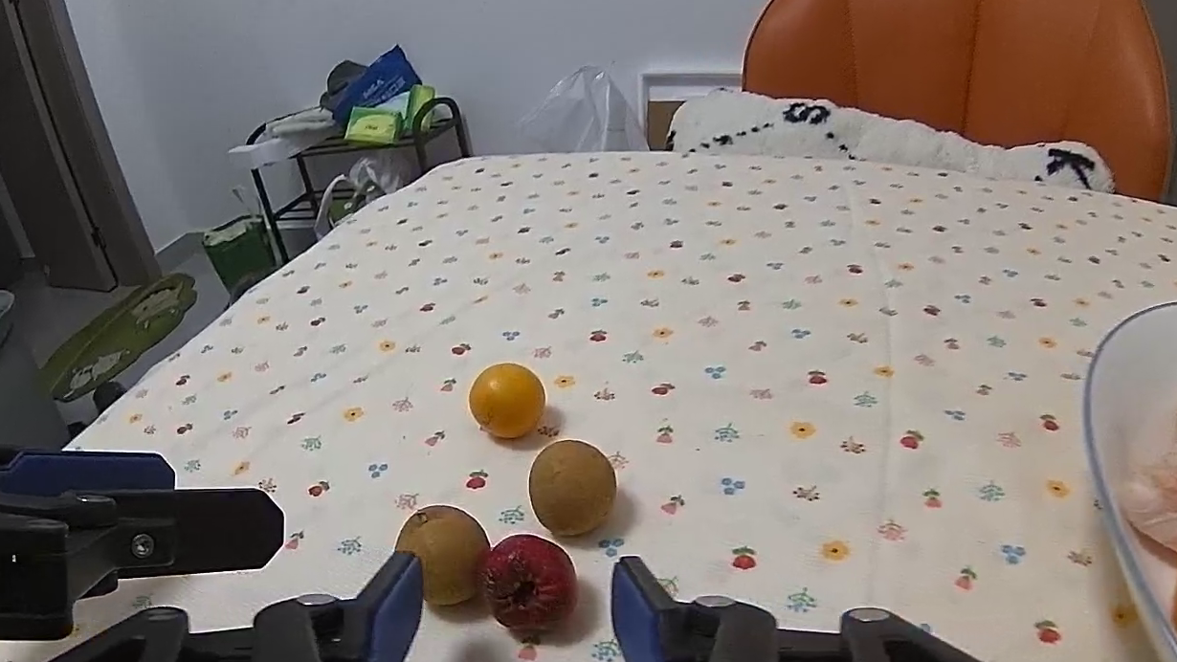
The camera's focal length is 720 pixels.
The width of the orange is 26mm.
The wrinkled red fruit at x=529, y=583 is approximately 23mm in width.
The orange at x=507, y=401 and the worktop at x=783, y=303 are 129mm apart.
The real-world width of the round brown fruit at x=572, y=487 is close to 24mm.
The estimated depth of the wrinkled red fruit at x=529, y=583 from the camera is 171mm.
